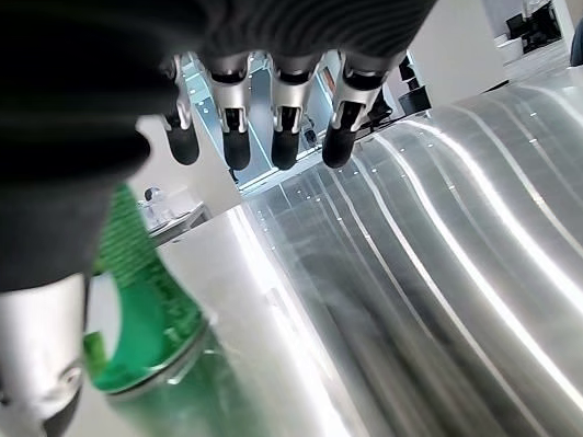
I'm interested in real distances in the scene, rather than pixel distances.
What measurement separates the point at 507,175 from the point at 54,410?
27.9 cm

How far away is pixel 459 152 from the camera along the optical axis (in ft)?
0.915

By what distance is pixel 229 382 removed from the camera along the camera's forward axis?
196mm

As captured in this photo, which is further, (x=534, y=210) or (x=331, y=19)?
(x=534, y=210)

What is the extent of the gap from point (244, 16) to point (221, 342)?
19.4cm

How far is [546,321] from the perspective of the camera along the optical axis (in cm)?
18.4

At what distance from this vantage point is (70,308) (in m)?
0.065

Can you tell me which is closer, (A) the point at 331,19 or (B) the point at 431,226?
(A) the point at 331,19

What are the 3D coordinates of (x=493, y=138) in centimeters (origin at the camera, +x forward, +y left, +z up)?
(28.2, -15.2, 6.1)

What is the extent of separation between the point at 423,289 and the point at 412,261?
2.1 centimetres

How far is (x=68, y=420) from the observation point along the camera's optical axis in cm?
7.6

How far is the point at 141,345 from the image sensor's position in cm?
16.8

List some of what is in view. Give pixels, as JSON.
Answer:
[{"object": "bottle", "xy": [138, 308]}]

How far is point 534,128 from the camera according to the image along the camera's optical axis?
27.7cm

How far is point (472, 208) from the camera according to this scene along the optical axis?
24.2 centimetres

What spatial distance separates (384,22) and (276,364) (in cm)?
17.8

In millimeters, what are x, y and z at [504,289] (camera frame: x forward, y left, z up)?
(202, -116, -39)

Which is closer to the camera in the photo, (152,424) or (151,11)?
(151,11)
